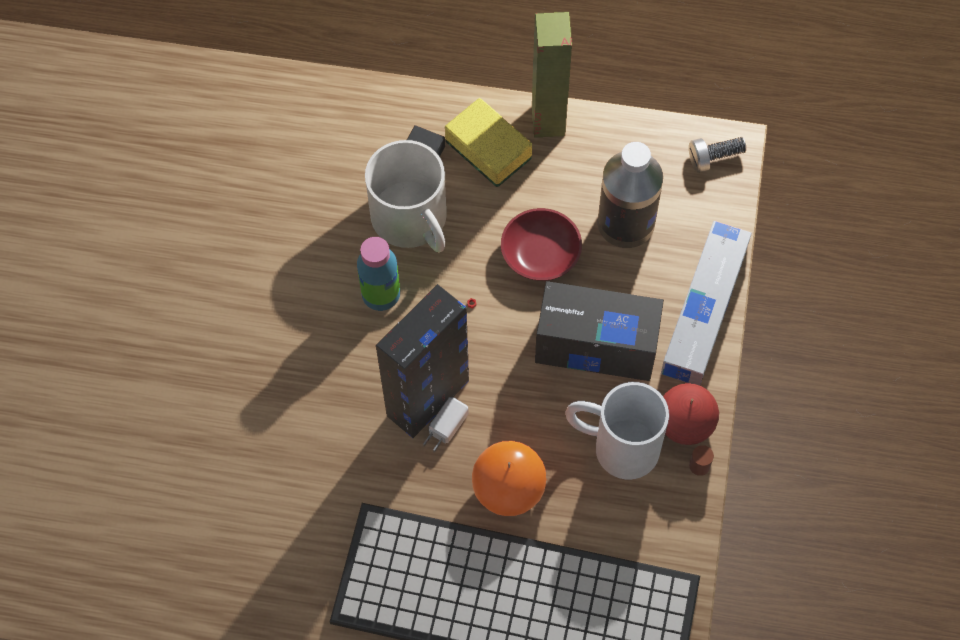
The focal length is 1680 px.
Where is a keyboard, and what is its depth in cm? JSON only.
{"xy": [500, 586], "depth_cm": 171.1}
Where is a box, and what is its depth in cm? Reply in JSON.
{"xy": [551, 73], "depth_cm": 183.4}
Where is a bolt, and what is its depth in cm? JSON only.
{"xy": [713, 151], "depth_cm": 191.4}
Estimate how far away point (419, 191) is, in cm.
192.0
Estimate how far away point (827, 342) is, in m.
2.83
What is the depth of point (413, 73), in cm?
306.5
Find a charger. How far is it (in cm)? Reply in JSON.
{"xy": [447, 421], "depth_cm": 178.2}
